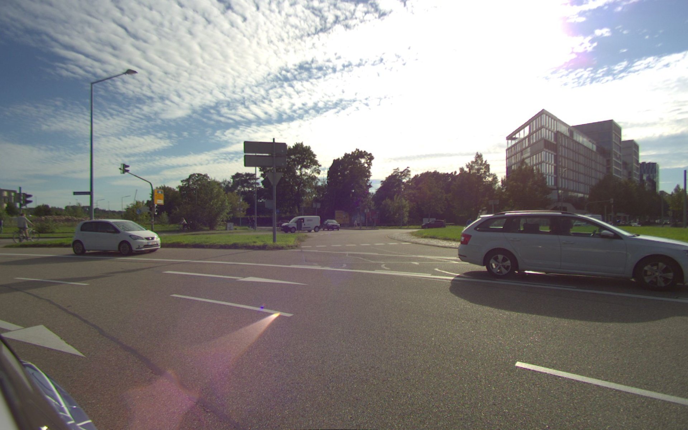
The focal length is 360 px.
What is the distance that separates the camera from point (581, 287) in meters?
7.01

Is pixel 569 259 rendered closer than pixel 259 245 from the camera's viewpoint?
Yes

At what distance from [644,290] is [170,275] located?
413 inches

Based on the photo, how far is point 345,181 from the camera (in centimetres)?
7384

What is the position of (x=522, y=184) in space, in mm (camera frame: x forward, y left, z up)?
(63565, -32731, 5046)

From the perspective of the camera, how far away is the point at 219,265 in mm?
11573

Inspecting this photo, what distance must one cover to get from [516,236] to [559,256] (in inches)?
34.9

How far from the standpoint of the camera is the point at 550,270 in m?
7.42

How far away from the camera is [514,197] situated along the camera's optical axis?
63.1 metres

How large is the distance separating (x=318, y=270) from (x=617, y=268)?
6.71 meters

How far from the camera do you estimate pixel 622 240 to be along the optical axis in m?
6.87

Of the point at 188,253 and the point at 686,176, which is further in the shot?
the point at 686,176

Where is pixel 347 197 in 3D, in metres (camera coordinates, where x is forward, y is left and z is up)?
(75.01, -1.79, 3.33)

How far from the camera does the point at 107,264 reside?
12.4 m

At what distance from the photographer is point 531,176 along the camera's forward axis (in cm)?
6324

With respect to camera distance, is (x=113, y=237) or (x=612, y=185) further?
(x=612, y=185)

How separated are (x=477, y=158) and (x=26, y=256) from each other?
6391 centimetres

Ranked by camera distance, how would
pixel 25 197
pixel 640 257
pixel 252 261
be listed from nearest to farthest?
pixel 640 257 → pixel 252 261 → pixel 25 197

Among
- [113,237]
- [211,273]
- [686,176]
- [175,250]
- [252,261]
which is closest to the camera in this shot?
[211,273]

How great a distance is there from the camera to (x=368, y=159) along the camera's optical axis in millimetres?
72006

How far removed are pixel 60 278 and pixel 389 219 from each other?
70935 mm

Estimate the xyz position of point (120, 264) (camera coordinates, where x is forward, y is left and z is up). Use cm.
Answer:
(1246, 758, -171)

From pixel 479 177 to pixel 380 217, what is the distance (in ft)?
77.7
